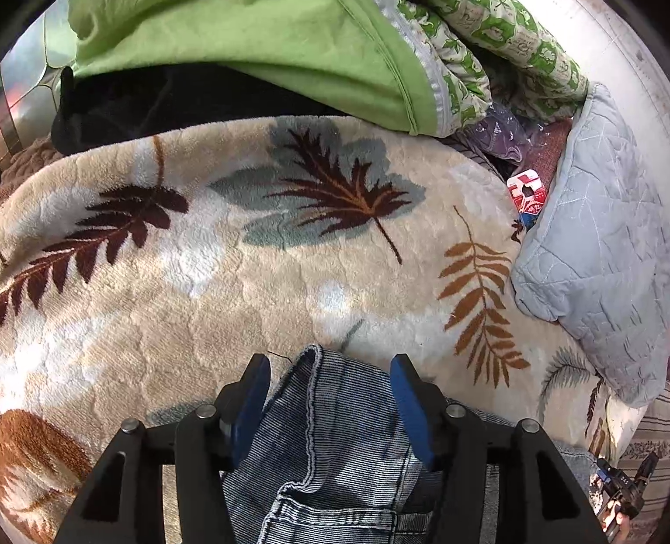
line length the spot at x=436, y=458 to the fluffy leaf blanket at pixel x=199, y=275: 0.14 m
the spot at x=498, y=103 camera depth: 0.30 m
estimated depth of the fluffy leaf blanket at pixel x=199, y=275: 0.14 m
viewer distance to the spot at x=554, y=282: 0.23 m
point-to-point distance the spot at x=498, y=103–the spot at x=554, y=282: 0.29 m
